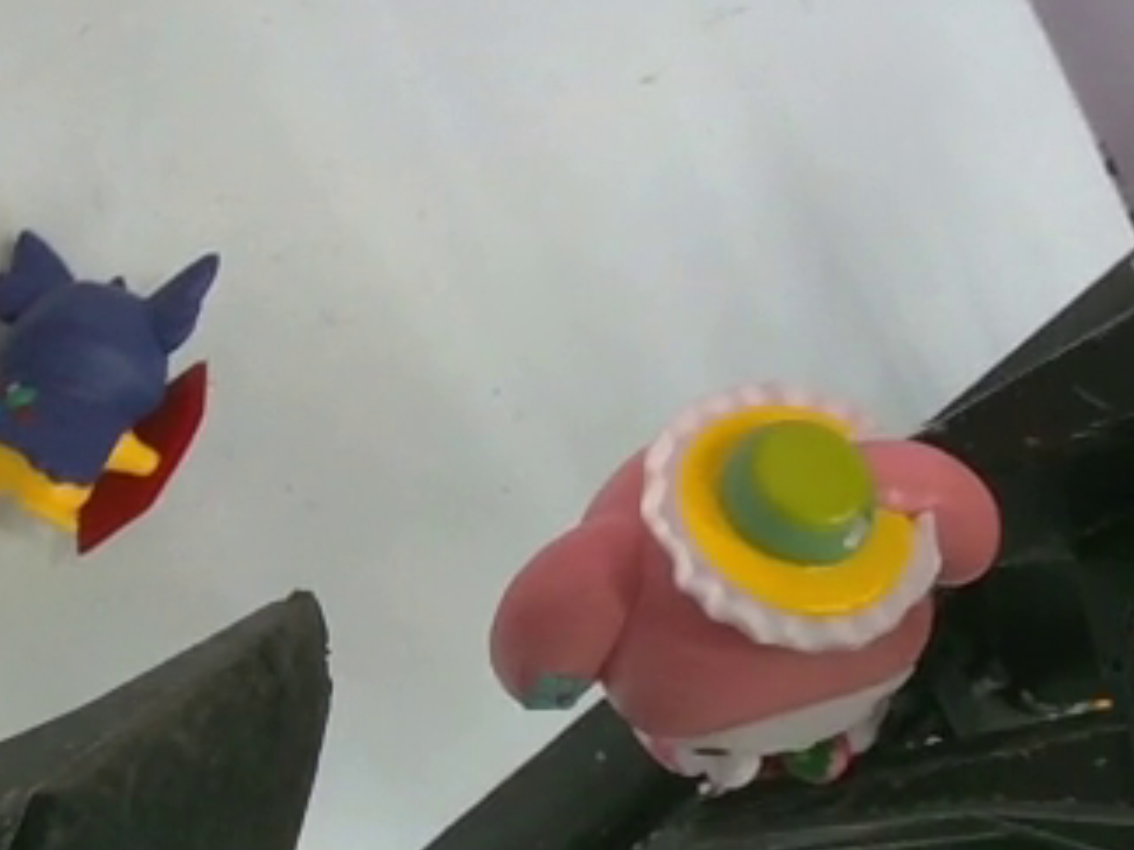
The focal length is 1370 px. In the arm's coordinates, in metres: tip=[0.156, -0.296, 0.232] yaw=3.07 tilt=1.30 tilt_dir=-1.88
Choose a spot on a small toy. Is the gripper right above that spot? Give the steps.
Small toy: at (743, 582)
Spot straight below the gripper: (719, 635)
Error right in the image ~ -0.005 m
Error up in the image ~ 0.004 m
Image right, in the arm's axes = (cos(yaw), sin(yaw)) = (cos(3.07), sin(3.07)) = (-0.997, 0.072)
Image up, in the arm's axes = (-sin(yaw), cos(yaw)) = (-0.072, -0.997)
Move = error right * image right + error up * image up = -0.005 * (-0.997, 0.072) + 0.004 * (-0.072, -0.997) = (0.005, -0.004) m
Target = tip + move = (0.156, -0.296) + (0.005, -0.004) = (0.161, -0.300) m
Distance to move = sqrt(0.005**2 + (-0.004)**2) = 0.006 m
Lined up (within 0.02 m)? 0.006 < 0.02, so yes
